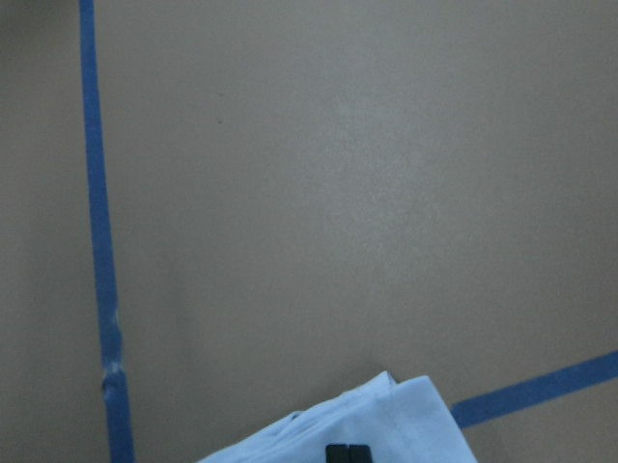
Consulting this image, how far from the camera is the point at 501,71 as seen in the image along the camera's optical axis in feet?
0.926

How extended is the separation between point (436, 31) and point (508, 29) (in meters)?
0.048

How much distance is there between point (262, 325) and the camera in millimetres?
213

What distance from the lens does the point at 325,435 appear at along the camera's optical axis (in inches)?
7.22

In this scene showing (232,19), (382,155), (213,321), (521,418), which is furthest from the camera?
(232,19)

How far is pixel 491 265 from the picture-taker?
222 mm

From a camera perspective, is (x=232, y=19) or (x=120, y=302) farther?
(x=232, y=19)

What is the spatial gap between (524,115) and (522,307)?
0.121 metres

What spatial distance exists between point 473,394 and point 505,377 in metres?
0.017

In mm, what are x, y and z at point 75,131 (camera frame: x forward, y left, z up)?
(276, 145, 61)

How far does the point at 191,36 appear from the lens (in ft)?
1.023

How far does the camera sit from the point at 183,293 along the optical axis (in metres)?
0.223

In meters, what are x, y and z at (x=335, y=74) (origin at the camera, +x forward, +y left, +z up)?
(0.288, -0.016, 0.100)

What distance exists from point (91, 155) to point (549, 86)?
0.282m

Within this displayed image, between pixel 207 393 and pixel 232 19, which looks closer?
pixel 207 393

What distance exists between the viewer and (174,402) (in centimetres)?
19.9

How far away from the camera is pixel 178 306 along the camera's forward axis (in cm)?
22.0

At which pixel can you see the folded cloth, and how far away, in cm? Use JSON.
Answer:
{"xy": [386, 435], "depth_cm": 18.2}
